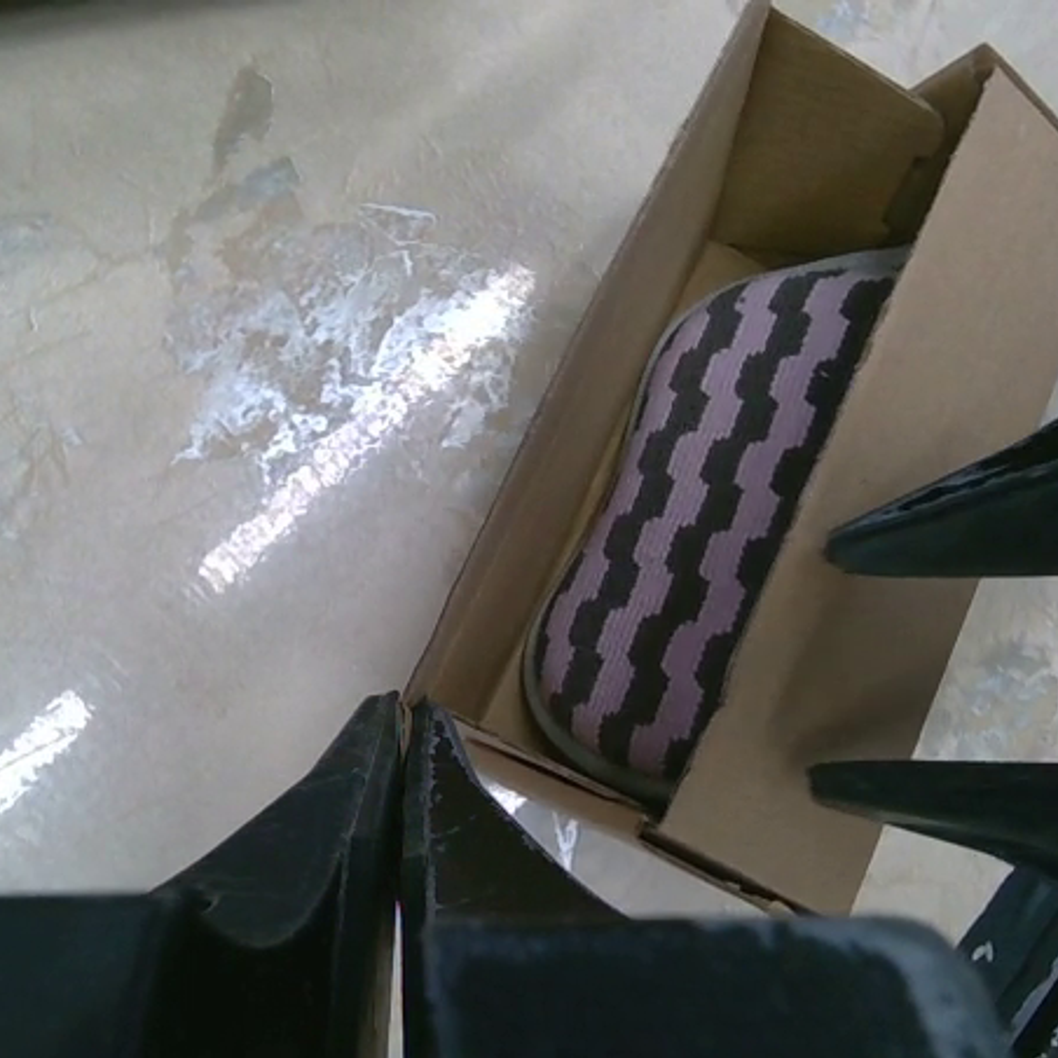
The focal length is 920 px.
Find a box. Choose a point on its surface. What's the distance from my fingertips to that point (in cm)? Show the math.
Where the fingertips would meet: pixel (406, 720), depth: about 14.8 cm
Box: pixel (804, 157), depth: about 23.7 cm
Forward = object depth - fingertip depth = 23.7 - 14.8 = 8.9 cm
Right of the fingertips: about 9.9 cm
Down from the fingertips: about -13.2 cm
Distance = sqrt(forward^2 + right^2 + down^2) = sqrt(8.9^2 + 9.9^2 + (-13.2)^2) = 18.7 cm
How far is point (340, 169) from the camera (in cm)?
26.5
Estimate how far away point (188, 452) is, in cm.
25.0
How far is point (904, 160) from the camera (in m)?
0.223
